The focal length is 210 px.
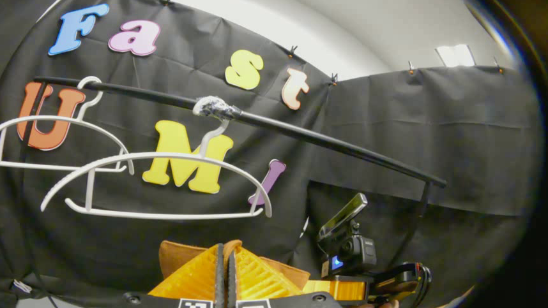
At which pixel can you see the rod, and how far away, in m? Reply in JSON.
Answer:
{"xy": [331, 143], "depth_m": 0.256}

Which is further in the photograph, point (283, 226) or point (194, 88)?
point (283, 226)

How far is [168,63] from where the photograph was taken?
0.673 meters

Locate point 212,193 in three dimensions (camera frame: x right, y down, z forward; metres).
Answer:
(-0.265, 0.199, 0.849)

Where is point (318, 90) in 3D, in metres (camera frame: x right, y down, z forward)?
(0.272, -0.410, 1.122)

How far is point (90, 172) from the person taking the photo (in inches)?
5.64

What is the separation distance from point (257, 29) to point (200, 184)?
39.19 inches

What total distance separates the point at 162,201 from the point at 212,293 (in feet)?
2.593

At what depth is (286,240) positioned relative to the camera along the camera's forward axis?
3.468 feet

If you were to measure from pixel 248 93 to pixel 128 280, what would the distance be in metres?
1.228

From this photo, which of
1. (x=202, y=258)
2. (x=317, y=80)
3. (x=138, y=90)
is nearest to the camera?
(x=202, y=258)

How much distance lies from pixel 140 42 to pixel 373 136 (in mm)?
1128

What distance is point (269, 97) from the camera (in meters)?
0.928

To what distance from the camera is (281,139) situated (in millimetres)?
1011

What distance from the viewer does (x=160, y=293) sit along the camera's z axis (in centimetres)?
6.1

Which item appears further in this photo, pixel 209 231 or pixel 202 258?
pixel 209 231

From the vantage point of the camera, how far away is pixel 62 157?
43.1cm

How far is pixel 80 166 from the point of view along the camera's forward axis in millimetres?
482
